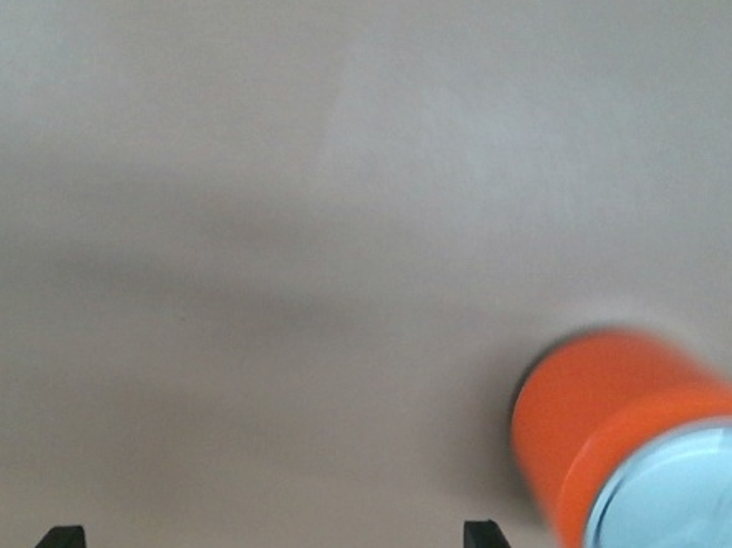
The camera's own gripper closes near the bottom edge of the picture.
1. How far does the can located at x=678, y=477 sit from the gripper fingertips, in centimeters?
33.3
